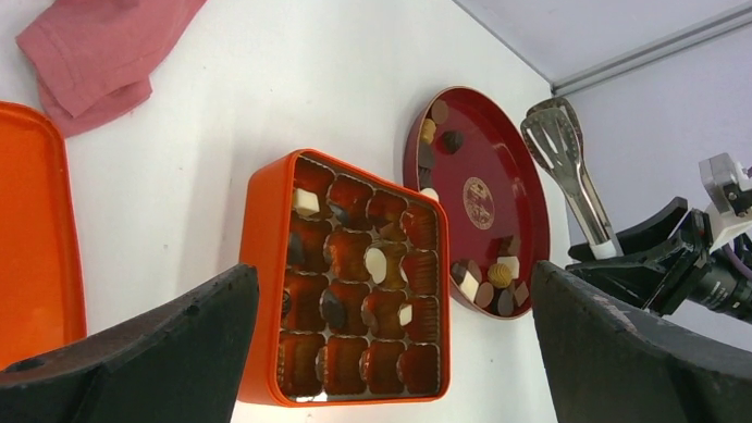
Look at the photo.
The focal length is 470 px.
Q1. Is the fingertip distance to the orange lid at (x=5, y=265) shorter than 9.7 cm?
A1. no

